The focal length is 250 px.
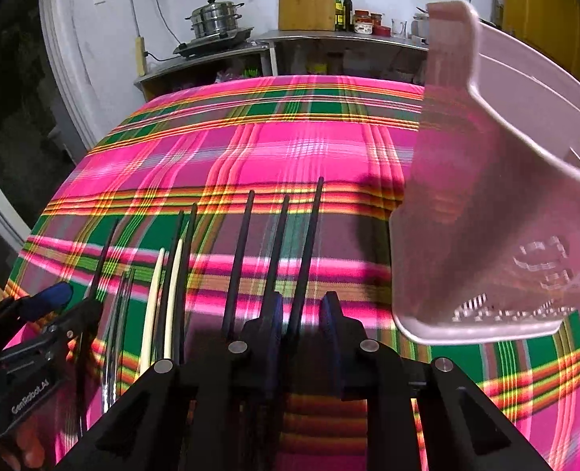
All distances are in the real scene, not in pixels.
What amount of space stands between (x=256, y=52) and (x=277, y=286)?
1108mm

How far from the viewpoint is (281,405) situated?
9.6 centimetres

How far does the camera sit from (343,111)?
26.5 cm

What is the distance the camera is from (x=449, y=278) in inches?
2.96

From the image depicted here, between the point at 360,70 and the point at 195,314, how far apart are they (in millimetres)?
1459

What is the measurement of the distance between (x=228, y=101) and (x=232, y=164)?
0.199 meters

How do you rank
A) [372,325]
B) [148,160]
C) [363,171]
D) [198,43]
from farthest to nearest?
1. [198,43]
2. [148,160]
3. [363,171]
4. [372,325]

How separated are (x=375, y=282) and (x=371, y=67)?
4.690 feet

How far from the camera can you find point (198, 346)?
0.119 metres

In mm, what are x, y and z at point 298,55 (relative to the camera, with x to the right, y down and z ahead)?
(35, -988, 1080)

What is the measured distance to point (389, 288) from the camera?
0.129 m

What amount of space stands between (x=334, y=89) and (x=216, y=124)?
19.1 cm

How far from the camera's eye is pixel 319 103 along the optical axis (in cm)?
28.3

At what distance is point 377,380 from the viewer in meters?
0.063

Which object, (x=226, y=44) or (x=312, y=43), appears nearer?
(x=226, y=44)

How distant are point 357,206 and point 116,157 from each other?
0.328 meters

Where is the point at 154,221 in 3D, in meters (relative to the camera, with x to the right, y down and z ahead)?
(-0.114, -0.012, 0.183)

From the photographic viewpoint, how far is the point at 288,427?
8.9 centimetres

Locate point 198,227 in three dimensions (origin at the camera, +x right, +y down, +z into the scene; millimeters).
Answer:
(-67, -6, 171)

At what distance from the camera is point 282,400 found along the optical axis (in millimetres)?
98

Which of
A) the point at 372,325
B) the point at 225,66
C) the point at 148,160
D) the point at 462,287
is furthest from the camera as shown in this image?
the point at 225,66

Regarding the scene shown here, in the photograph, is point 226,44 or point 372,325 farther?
point 226,44

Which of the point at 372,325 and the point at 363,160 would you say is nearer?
the point at 372,325
